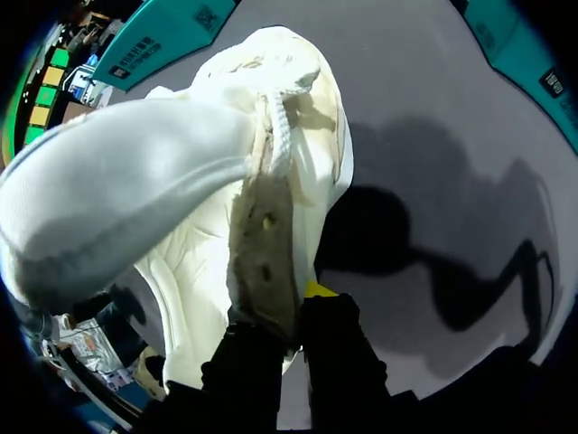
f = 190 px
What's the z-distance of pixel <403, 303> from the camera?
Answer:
The depth is 0.130 metres.
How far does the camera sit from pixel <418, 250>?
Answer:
I'd say 0.128 metres.
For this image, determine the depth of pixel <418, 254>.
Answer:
Around 0.128 metres.
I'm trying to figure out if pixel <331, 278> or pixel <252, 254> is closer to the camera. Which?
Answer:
Pixel <252, 254> is closer to the camera.
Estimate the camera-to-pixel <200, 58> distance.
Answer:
About 0.203 metres.
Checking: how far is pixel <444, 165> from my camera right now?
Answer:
About 0.120 metres.
